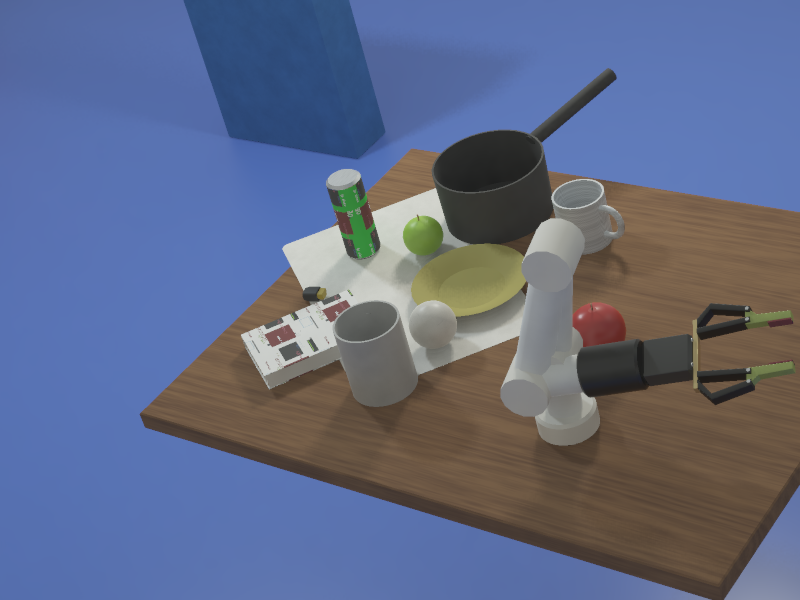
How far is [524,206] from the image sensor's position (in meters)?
2.693

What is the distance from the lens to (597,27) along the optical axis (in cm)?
453.2

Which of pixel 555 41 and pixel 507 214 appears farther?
pixel 555 41

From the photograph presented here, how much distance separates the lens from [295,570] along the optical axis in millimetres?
3213

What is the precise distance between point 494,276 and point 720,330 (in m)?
0.520

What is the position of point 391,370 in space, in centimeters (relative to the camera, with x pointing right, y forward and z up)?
(-1.1, 244.4, -9.4)

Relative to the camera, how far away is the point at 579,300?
100.87 inches

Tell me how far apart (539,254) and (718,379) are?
25.9cm

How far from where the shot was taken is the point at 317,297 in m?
2.704

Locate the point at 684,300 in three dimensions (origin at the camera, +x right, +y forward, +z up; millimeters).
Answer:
(387, 2507, -1)

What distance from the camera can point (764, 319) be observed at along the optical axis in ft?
7.134

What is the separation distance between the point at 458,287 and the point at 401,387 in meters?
0.240

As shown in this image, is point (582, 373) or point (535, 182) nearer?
point (582, 373)

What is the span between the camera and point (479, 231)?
8.895 feet

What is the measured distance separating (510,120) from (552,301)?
2.122 meters

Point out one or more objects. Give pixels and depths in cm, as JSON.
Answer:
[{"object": "can", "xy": [353, 213], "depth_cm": 271.8}, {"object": "plug", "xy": [314, 293], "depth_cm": 270.1}]

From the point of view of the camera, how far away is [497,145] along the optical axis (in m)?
2.808
